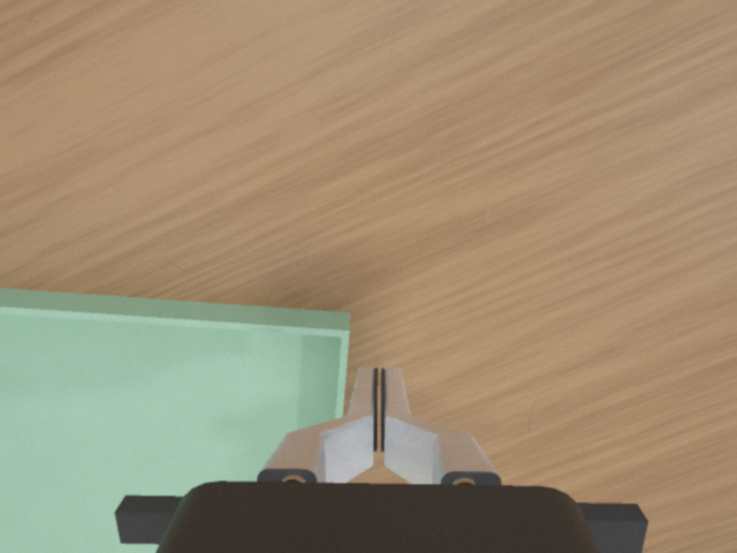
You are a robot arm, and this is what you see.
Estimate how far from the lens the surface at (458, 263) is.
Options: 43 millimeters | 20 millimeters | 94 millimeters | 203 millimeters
203 millimeters
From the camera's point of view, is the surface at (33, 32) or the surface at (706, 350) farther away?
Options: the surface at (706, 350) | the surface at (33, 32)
the surface at (706, 350)
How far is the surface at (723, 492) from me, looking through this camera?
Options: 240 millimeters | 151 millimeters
240 millimeters
